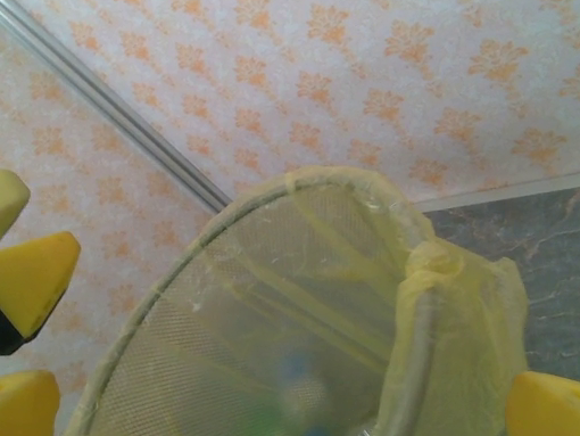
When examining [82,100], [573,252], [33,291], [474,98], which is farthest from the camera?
[82,100]

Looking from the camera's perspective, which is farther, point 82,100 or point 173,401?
point 82,100

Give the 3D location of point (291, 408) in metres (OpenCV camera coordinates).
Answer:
(0.001, 0.182, 0.421)

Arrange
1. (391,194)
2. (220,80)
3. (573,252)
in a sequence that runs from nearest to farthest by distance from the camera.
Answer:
(391,194) → (573,252) → (220,80)

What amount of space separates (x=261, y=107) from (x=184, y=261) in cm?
36.5

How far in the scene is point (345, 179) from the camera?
267 mm

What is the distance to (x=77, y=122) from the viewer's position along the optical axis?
0.743 m

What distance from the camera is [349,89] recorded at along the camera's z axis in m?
0.575

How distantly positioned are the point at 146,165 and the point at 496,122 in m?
0.587

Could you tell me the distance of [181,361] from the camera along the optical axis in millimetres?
353

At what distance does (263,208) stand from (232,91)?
1.243ft

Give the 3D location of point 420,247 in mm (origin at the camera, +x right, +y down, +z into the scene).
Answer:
(56, 13, 192)

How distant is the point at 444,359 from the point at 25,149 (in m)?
0.715

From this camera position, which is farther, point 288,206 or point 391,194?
point 288,206

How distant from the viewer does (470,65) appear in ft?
1.597

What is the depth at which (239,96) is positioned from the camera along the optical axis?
0.662 m

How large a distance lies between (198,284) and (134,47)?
1.514 ft

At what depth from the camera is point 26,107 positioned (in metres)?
0.690

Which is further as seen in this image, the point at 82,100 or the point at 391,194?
the point at 82,100

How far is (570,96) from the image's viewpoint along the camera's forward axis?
46.9 cm

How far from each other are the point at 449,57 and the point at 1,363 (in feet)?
2.337

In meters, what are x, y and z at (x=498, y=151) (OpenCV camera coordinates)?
(0.260, -0.082, 0.558)

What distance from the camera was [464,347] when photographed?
173 millimetres
